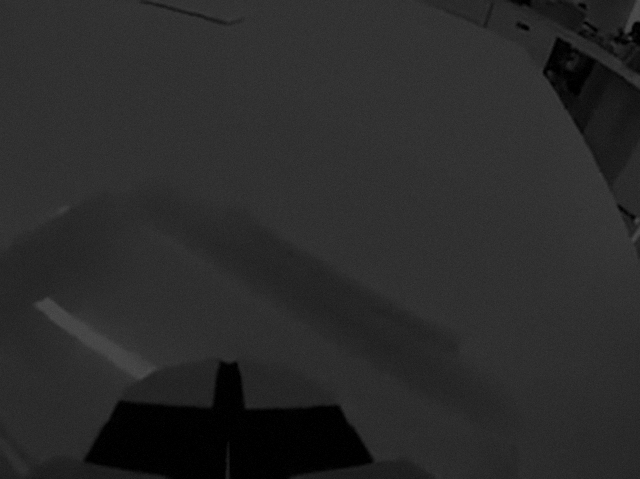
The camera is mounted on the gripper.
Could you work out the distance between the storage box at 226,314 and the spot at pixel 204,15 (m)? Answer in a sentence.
The vector from the storage box at 226,314 to the spot at pixel 204,15 has a length of 0.369 metres.
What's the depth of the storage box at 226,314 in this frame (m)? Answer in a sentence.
Relative to the camera, the storage box at 226,314 sits at a depth of 0.162 metres.
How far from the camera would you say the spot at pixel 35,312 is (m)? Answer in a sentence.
From the lens, the spot at pixel 35,312 is about 0.131 metres away.
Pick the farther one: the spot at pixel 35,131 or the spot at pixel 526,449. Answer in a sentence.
Given the spot at pixel 35,131 and the spot at pixel 526,449, the farther one from the lens is the spot at pixel 35,131.
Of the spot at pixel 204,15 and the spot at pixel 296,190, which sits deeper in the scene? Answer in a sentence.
Between the spot at pixel 204,15 and the spot at pixel 296,190, the one lying at greater depth is the spot at pixel 204,15.
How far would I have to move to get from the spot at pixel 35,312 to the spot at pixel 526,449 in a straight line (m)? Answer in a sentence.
A straight line from the spot at pixel 35,312 to the spot at pixel 526,449 would be 0.209 metres long.
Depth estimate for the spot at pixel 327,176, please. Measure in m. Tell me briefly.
The spot at pixel 327,176 sits 0.248 metres from the camera.
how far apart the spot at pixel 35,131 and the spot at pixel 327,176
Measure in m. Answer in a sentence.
Taking depth into account, the spot at pixel 35,131 and the spot at pixel 327,176 are 0.176 metres apart.
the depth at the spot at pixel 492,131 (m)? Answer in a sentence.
The estimated depth of the spot at pixel 492,131 from the camera is 0.383 metres.
